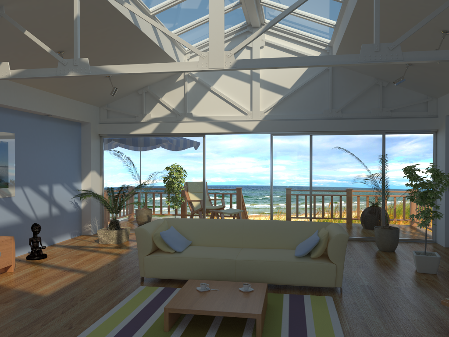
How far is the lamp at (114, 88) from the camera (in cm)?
658.1
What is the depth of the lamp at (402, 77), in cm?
580.0
